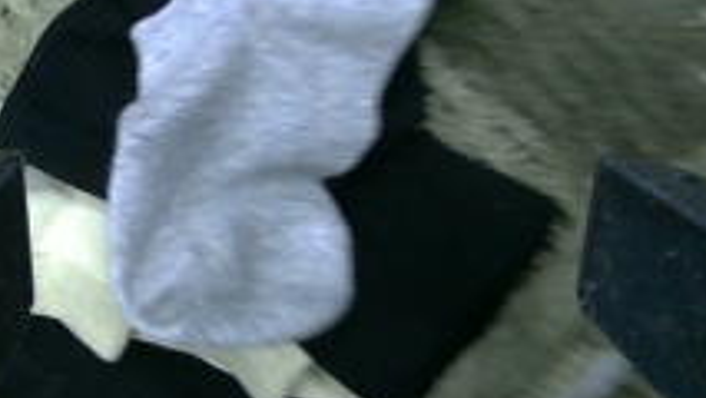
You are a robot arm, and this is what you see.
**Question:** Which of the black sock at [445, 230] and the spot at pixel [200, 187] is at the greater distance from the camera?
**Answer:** The black sock at [445, 230].

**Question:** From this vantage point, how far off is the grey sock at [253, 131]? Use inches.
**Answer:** 7 in.

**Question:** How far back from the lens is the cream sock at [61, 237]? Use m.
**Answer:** 0.20 m.

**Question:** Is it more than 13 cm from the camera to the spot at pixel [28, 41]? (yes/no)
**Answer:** Yes.

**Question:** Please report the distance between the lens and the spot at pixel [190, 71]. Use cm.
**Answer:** 16 cm.

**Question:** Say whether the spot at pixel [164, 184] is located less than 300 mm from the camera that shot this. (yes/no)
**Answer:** Yes.

